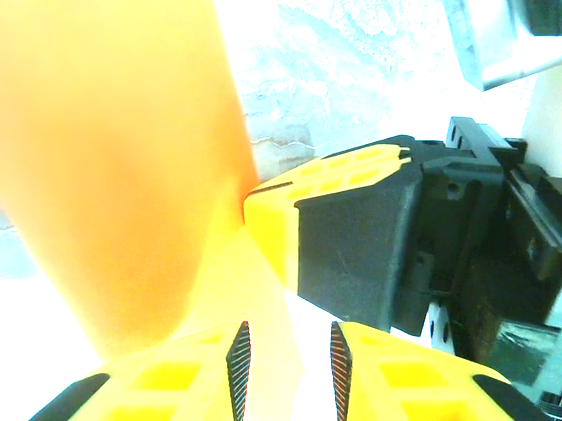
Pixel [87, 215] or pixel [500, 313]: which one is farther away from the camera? Pixel [87, 215], I'd say.
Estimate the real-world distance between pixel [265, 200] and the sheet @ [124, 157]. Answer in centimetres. Straight line: 4.9 centimetres.
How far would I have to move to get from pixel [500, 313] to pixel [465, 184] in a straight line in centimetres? Around 3.5 centimetres, point to point.
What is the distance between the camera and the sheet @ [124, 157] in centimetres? The sheet @ [124, 157] sits about 10.7 centimetres away.
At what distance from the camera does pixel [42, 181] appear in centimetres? Maybe 9.3 centimetres.
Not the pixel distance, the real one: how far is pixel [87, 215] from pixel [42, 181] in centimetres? Around 1.5 centimetres.
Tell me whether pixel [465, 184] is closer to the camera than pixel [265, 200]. Yes.
